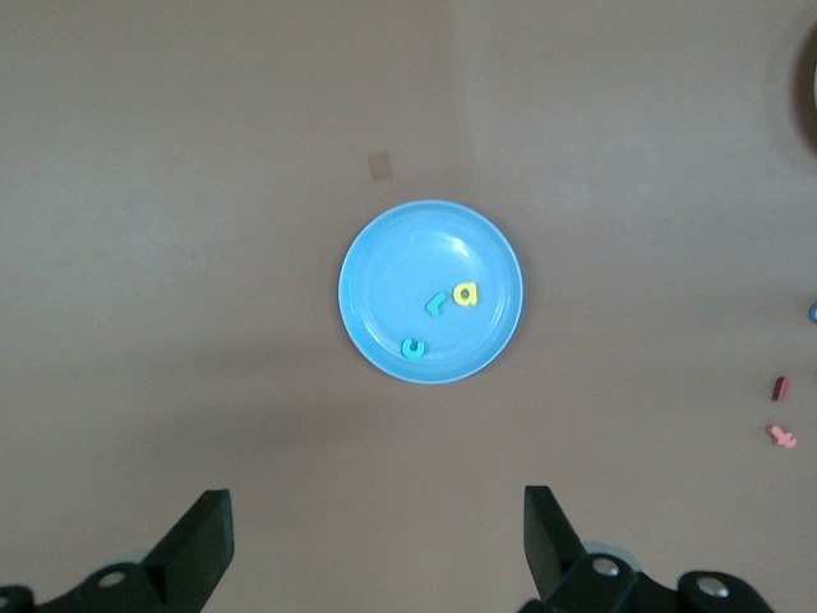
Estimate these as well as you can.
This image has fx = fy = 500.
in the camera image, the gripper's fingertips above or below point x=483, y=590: Above.
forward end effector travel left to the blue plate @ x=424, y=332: 39.3cm.
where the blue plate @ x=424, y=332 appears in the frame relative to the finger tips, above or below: Above.
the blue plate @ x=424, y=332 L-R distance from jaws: Right 2.3cm.
